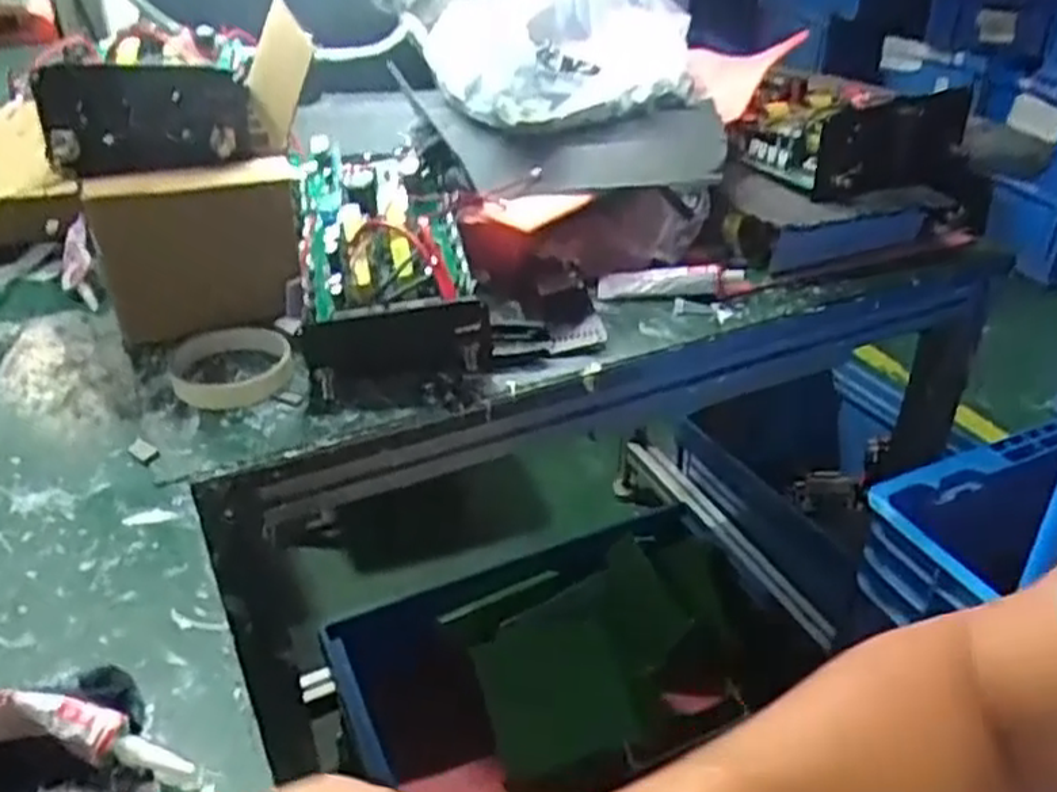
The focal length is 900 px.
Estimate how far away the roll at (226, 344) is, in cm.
66.2
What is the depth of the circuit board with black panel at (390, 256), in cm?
71.7
